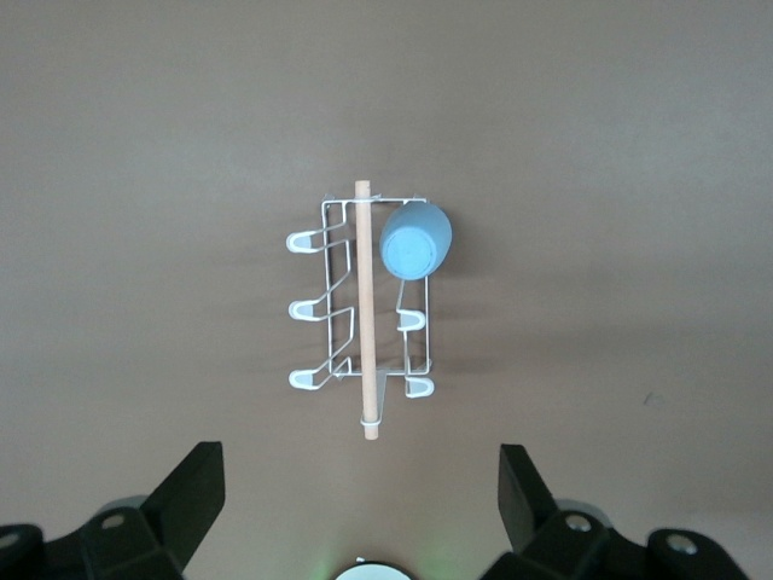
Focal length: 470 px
- remaining end effector advance to the light-blue cup: 285 millimeters
- the light-blue cup alignment move from the gripper's centerline: 35 millimeters to the right, then 98 millimeters up
